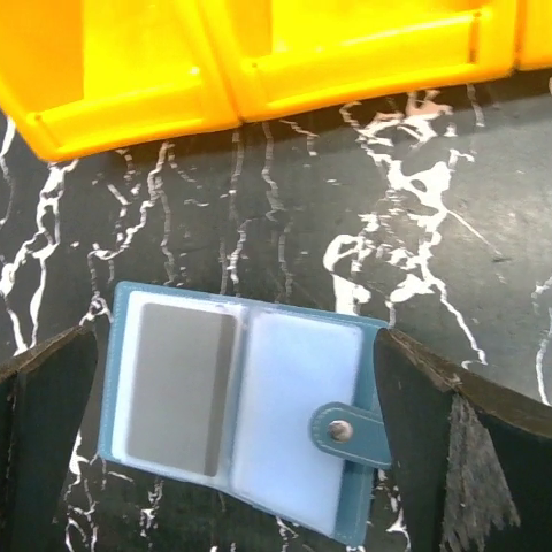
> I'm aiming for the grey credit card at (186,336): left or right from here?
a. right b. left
b. left
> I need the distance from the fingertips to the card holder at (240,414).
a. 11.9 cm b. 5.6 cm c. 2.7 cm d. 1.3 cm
a. 11.9 cm
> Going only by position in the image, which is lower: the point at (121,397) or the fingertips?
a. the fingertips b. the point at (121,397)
b. the point at (121,397)
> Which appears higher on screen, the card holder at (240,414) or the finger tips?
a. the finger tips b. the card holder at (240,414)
a. the finger tips
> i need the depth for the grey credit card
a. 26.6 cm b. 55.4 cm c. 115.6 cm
a. 26.6 cm
